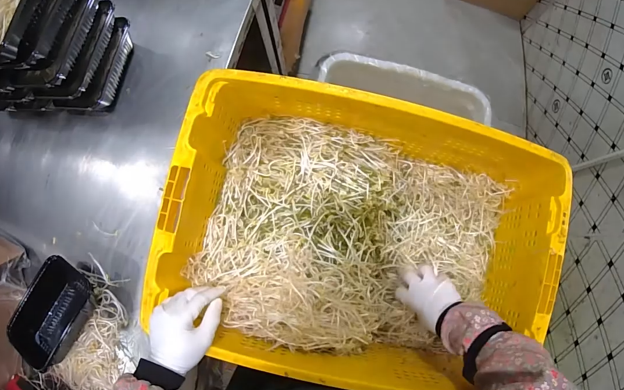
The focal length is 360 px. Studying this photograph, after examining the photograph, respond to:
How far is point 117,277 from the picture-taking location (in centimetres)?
52.4

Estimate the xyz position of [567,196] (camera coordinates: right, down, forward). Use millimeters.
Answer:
(393, -8, 447)

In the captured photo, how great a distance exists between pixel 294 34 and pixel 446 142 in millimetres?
743

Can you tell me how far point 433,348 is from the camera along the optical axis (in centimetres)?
62.9

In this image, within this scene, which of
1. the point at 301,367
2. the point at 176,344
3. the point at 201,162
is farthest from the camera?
the point at 201,162

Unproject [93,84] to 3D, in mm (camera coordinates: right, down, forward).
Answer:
(-360, -195, 501)

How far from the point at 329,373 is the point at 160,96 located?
52.0 cm

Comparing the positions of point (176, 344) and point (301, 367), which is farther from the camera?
point (301, 367)

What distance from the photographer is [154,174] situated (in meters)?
0.551

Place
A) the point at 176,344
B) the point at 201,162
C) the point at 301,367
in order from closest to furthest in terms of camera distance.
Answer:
1. the point at 176,344
2. the point at 301,367
3. the point at 201,162

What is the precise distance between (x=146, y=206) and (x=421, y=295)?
18.65 inches

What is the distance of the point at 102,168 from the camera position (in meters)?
0.554

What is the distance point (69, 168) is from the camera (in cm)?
55.2

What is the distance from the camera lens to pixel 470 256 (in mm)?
626

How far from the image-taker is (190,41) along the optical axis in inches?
22.78

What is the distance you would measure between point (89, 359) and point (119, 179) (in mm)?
322

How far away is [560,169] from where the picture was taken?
45.9cm

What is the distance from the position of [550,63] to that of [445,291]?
1285 millimetres

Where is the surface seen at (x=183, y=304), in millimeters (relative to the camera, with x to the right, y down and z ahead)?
(-161, 136, 413)

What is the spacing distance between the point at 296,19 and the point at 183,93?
651mm

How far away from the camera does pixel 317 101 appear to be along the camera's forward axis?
1.692ft
